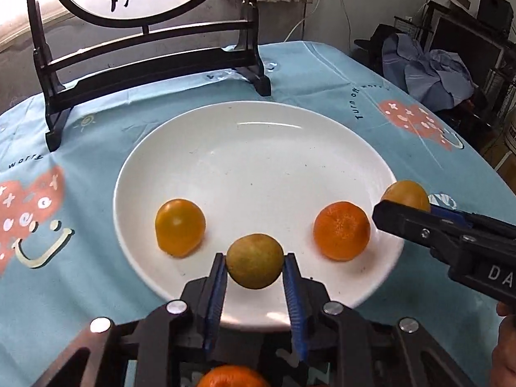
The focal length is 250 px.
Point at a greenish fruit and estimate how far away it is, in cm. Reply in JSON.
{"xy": [254, 261], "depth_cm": 10.7}
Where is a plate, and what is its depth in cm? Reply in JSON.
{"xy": [253, 139], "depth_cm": 28.6}
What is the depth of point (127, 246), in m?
0.16
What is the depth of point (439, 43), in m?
0.93
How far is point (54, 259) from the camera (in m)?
0.17
